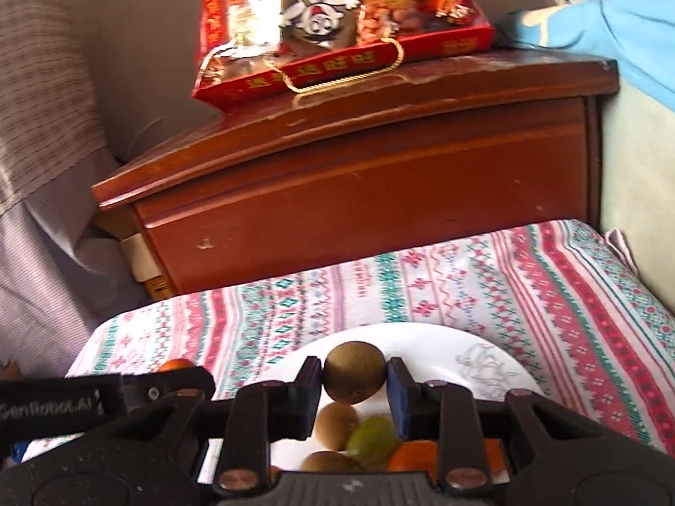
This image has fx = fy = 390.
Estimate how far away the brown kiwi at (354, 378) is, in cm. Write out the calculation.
Real span ~ 2.3 cm
Endpoints: (354, 341), (354, 403)
Apparent span = 403 - 341 = 62 px
Distance = focal length * real span / apparent span = 390 * 2.3 / 62 = 14.5 cm
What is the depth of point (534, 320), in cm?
26.2
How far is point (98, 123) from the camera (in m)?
0.56
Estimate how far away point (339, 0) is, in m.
0.38
